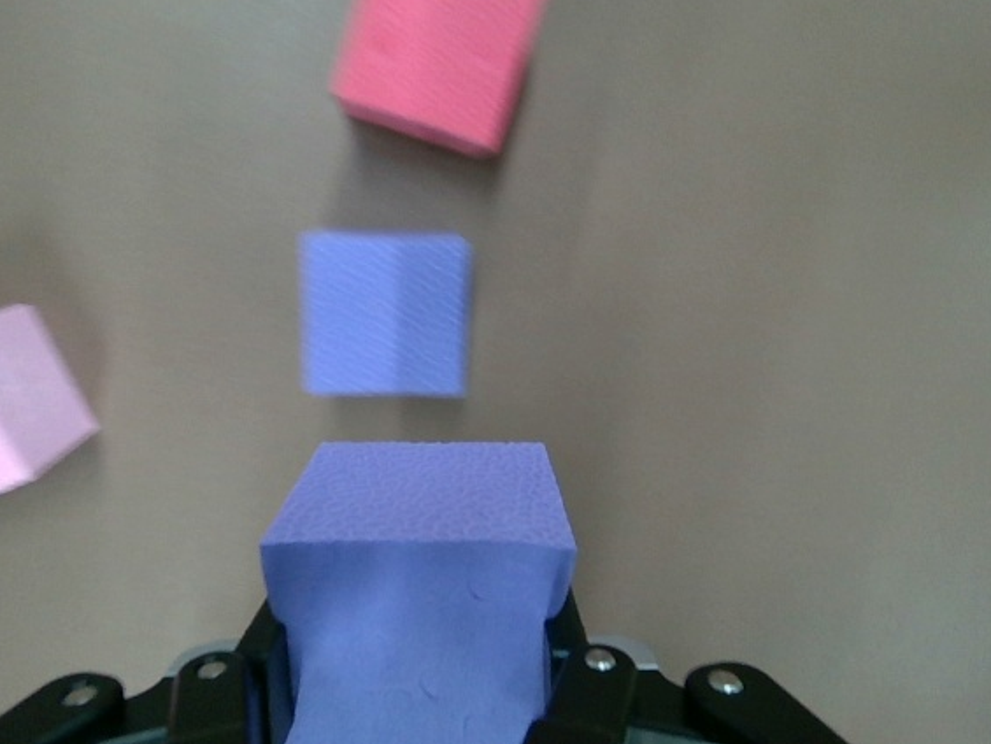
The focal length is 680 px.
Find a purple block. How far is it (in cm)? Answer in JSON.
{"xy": [418, 560], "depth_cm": 12.8}
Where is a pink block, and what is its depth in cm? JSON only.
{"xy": [441, 32], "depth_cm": 23.6}
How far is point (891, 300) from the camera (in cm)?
33.6
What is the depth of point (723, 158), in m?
0.313
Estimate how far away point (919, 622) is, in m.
0.381
